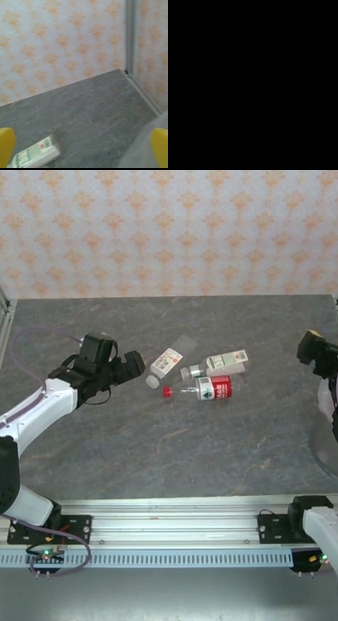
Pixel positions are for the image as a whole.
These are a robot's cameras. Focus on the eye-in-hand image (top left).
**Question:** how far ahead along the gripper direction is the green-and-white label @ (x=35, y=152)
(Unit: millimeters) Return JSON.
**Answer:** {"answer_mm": 190}

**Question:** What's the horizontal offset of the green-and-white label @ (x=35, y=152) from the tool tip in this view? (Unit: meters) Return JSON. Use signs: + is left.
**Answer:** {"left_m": 0.132}

